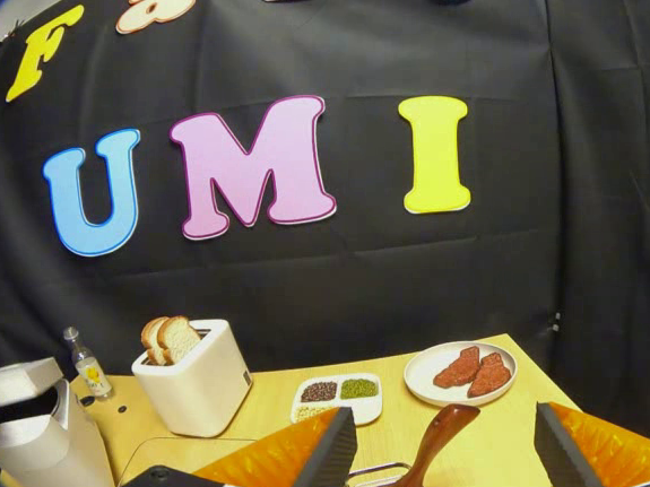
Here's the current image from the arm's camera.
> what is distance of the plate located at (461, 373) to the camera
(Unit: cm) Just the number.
55.7
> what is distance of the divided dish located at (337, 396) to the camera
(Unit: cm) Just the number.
58.0
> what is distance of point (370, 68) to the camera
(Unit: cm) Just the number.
75.2
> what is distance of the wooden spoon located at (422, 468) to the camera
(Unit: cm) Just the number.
25.2
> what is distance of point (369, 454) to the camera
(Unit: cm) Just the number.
42.3
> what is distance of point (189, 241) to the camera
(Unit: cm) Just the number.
79.7
